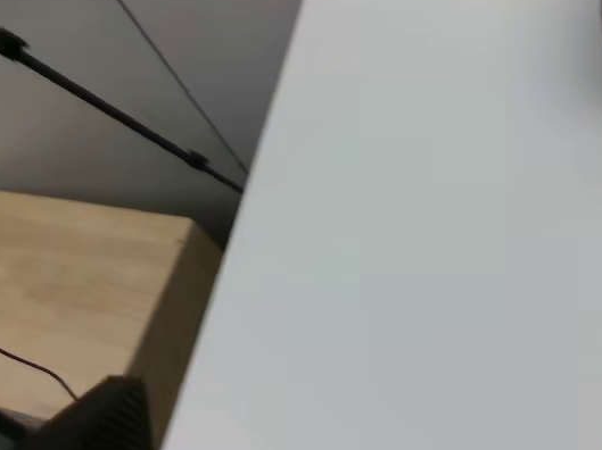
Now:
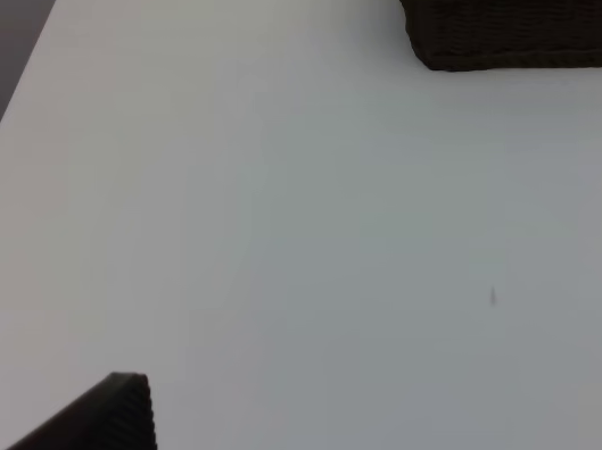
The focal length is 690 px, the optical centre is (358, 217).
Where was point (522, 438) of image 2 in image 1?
out of view
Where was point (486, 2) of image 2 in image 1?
out of view
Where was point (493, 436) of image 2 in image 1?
out of view
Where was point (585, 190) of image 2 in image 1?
out of view
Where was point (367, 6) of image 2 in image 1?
[586, 46]
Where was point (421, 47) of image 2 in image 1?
out of view
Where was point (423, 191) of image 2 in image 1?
out of view
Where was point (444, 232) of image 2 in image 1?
out of view
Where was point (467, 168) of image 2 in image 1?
out of view
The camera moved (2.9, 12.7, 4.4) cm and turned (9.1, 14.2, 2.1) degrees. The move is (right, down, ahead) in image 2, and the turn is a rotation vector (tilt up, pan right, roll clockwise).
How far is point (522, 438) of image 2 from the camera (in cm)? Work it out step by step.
Same point in image 1: out of view, so can't triangulate
Estimated depth ≈ 36.7 cm
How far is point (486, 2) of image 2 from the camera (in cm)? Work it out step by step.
Same point in image 1: out of view, so can't triangulate
Estimated depth ≈ 47.1 cm
